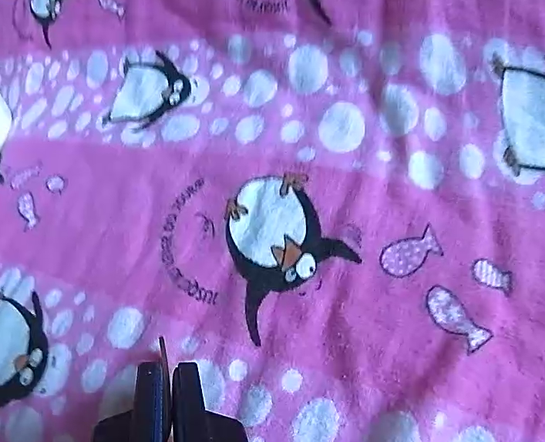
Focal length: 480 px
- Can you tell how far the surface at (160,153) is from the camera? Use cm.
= 20.4
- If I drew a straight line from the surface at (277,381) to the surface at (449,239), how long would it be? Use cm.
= 6.9
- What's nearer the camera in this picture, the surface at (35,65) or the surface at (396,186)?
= surface at (396,186)
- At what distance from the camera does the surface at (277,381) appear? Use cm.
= 13.1
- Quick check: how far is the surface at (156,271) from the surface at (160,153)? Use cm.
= 6.1
